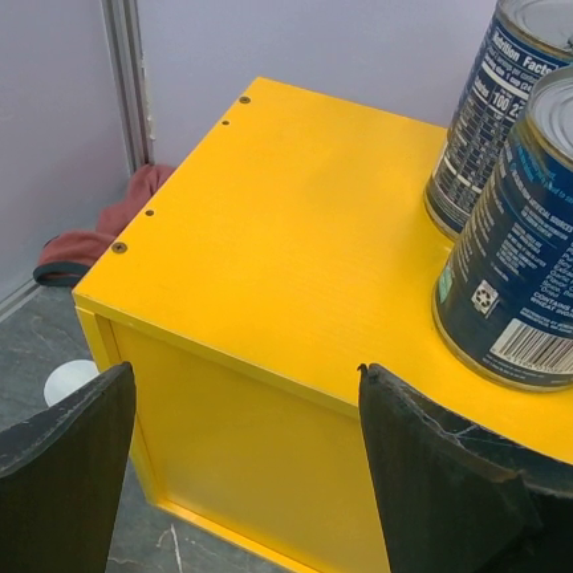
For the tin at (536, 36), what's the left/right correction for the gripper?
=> right by 119 millimeters
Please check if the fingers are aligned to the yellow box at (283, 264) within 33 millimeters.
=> no
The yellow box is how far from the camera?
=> 279 millimeters
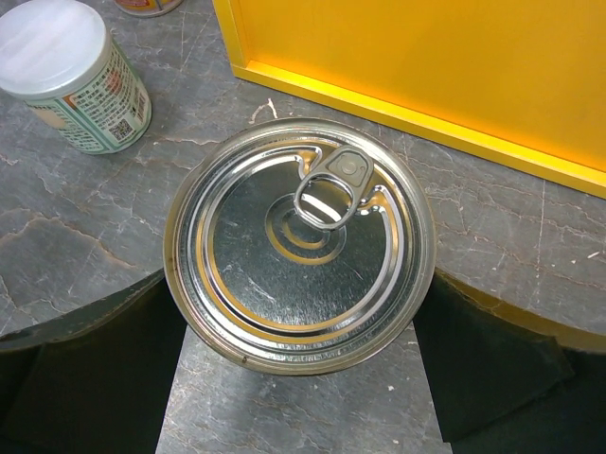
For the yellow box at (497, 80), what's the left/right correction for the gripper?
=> right by 107 millimeters
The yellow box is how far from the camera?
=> 197 millimeters
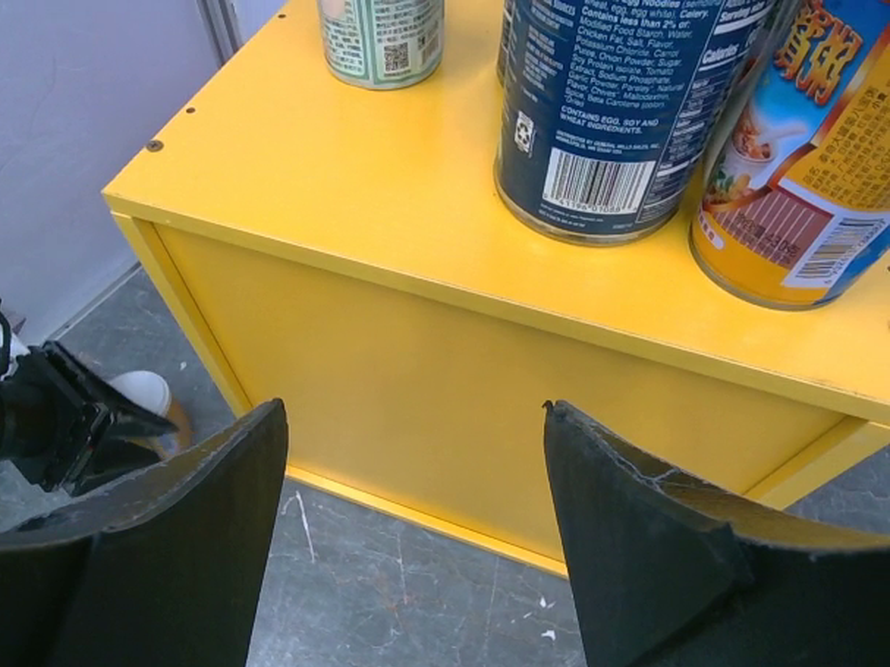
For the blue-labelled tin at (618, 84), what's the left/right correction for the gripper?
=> right by 65 millimeters
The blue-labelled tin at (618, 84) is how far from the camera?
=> 180 millimeters
